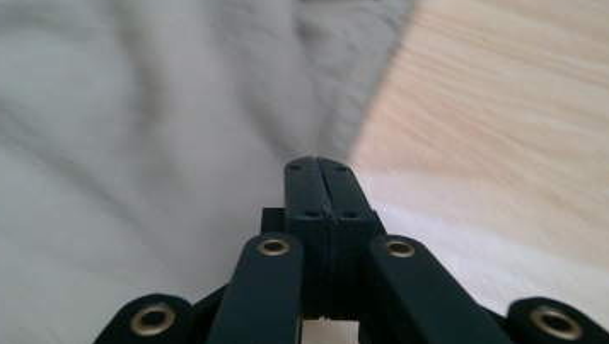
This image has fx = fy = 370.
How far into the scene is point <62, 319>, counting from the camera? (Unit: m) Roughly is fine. 0.10 metres.
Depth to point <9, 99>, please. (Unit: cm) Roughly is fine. 15 centimetres.
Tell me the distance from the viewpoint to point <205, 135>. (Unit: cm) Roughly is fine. 13 centimetres.
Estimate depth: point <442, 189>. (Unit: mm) 141 millimetres.
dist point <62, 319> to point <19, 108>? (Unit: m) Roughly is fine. 0.10 metres.
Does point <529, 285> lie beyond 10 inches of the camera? No.
